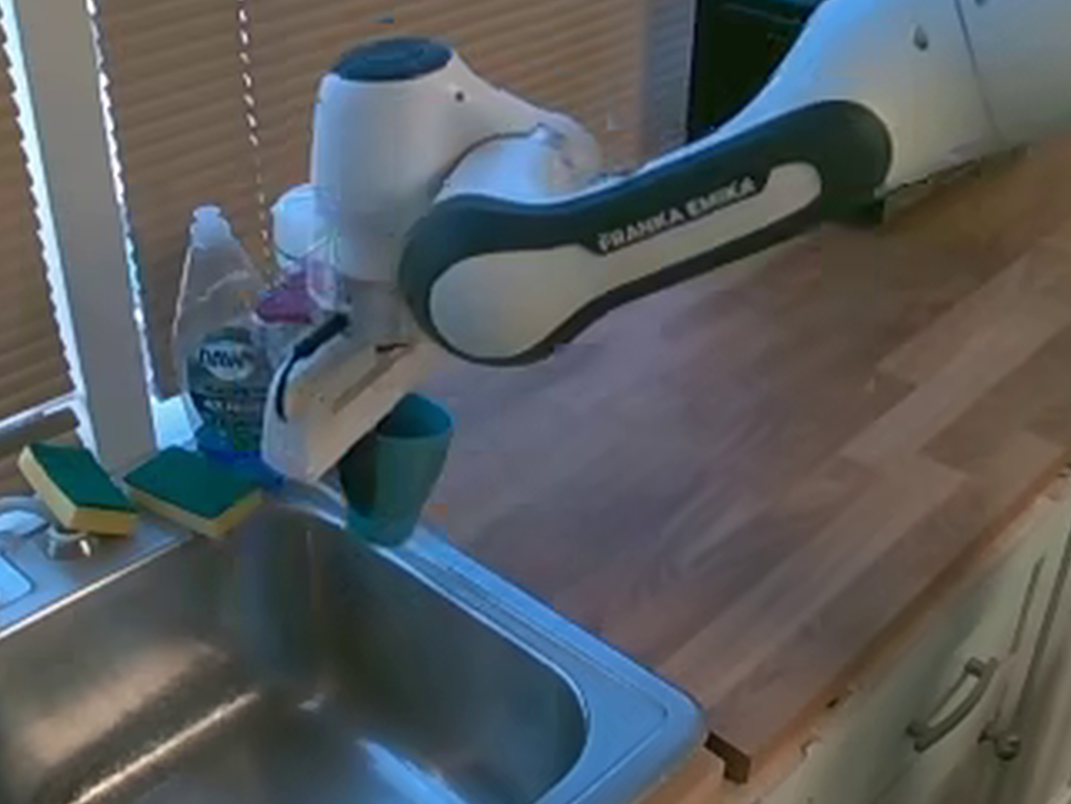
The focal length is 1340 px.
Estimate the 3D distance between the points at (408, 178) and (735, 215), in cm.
19.6
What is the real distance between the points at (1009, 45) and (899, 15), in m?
0.054
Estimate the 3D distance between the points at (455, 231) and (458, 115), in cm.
9.7
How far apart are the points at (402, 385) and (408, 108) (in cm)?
23.0
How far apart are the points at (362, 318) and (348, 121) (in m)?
0.129
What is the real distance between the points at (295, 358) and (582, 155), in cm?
20.7
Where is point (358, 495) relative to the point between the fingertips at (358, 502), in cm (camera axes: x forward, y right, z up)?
-1.8, 0.1, 0.7
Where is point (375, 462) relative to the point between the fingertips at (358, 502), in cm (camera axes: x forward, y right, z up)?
-3.2, 1.4, 3.2
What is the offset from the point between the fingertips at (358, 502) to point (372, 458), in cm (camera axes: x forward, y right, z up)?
-4.0, 1.2, 3.5
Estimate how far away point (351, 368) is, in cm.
83.6
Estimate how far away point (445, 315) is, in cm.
71.1
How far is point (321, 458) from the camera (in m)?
0.847
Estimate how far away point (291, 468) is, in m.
0.836
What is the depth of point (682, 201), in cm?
67.1
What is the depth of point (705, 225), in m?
0.677
